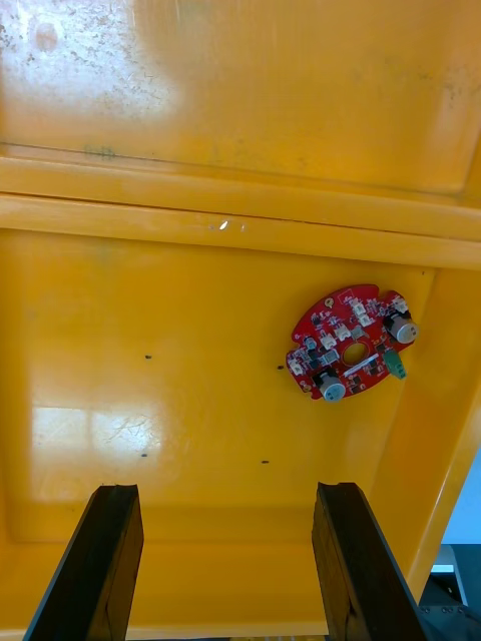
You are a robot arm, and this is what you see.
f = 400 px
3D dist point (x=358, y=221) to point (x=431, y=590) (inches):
27.2
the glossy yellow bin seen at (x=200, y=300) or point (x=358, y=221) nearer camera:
point (x=358, y=221)
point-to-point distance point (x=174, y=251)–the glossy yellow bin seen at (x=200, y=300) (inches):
1.5
